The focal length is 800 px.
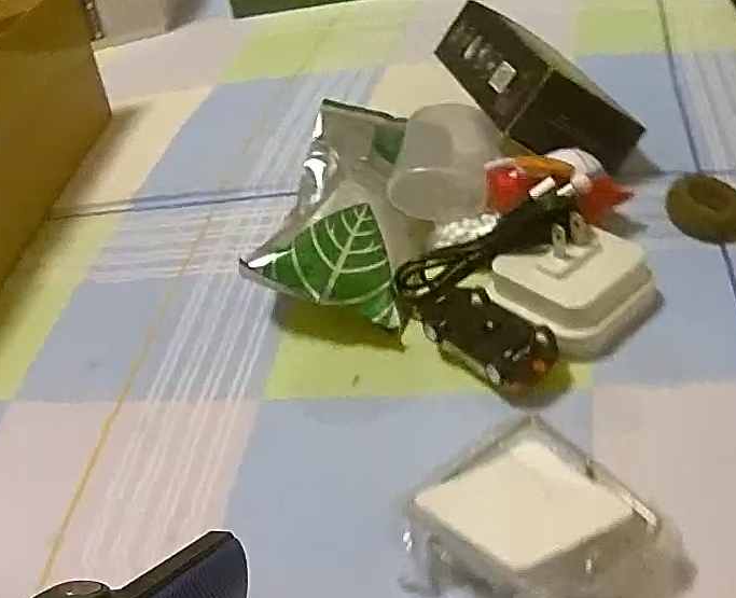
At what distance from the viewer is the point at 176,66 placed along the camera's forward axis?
703 mm

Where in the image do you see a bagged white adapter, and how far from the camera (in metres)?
(532, 519), 0.253 metres

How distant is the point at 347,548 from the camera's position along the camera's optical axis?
298 mm

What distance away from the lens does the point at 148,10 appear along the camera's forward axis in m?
0.763

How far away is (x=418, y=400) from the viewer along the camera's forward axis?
0.349 m

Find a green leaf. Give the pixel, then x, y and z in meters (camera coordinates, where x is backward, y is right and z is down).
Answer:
(338, 250), at (-0.391, -0.014, -0.023)

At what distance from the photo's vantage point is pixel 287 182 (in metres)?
0.512

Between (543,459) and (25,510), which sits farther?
(25,510)

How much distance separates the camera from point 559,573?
0.243 metres

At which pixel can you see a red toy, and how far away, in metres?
[509,184], 0.384 metres

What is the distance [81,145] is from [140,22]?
242mm

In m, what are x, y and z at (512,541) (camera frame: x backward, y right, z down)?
(-0.247, 0.045, 0.078)

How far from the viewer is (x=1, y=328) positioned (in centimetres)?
45.2

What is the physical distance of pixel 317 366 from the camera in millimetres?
377

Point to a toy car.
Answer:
(495, 342)

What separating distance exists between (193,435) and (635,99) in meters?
0.366

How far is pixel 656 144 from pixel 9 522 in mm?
423

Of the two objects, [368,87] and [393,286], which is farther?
[368,87]

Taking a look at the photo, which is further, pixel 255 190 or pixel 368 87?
pixel 368 87

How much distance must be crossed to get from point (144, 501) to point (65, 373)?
0.360ft

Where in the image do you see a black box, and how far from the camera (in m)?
[543,94], 0.403 m

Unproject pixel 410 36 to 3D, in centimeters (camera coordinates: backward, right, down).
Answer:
(-66.0, 3.0, -22.3)

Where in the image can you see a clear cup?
(435, 158)
